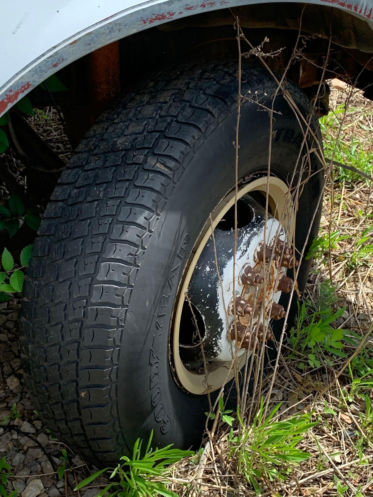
Q: The black rubber tire at (143, 251) — how long is it? (in m) Format: JSON
A: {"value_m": 0.666}
